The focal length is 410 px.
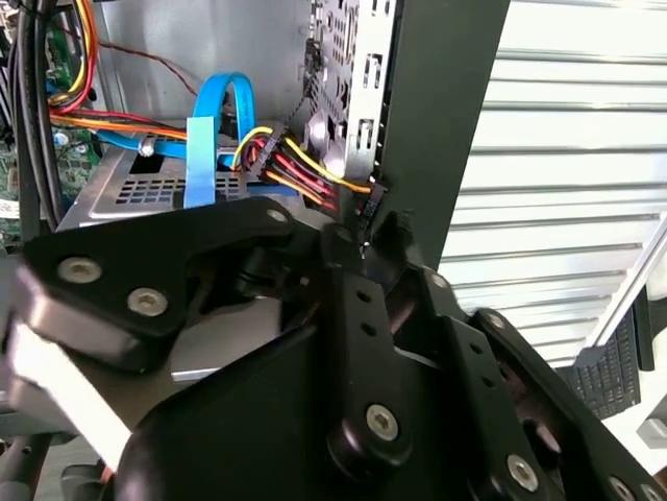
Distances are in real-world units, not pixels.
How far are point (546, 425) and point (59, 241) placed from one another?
4.22 inches

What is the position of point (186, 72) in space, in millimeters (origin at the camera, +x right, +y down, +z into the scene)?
(-100, -121, 281)

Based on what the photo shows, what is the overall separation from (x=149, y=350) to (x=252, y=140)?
0.13m

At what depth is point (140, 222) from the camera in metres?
0.08

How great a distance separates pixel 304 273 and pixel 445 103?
8.3 cm

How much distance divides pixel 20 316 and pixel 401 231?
112mm

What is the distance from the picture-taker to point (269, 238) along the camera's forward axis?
0.10 meters

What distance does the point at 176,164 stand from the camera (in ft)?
0.76

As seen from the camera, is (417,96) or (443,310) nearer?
(443,310)

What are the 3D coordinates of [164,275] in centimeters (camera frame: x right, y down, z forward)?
(-3.1, 0.5, 7.5)

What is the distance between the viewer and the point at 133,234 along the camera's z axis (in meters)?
0.08

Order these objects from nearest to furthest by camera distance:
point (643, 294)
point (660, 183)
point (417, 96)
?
point (417, 96), point (660, 183), point (643, 294)

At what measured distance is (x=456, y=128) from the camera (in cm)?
15.3

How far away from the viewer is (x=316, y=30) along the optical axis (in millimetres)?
251

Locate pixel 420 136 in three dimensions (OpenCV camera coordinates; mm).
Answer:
(33, -42, 153)

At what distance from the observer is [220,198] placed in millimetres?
204

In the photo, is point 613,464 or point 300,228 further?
point 300,228

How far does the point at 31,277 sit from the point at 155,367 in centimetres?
2.3

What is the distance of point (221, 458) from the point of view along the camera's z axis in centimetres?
5.5

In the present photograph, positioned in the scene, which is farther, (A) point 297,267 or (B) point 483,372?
(A) point 297,267

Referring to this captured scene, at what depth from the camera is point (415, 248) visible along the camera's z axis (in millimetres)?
140

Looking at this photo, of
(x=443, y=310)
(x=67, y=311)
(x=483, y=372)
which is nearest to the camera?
(x=67, y=311)

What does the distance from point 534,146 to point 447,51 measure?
0.28m
